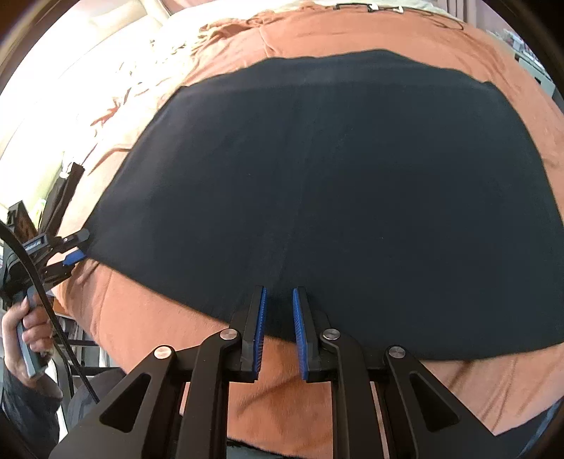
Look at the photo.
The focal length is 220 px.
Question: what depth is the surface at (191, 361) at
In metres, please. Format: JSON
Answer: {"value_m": 0.071}

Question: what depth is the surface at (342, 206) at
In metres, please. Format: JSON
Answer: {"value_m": 0.152}

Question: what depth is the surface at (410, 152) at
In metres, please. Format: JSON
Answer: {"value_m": 0.145}

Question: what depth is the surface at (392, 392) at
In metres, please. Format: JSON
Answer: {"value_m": 0.056}

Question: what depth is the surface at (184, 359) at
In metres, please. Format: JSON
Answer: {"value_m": 0.072}

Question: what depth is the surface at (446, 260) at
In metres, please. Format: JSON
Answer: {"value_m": 0.117}

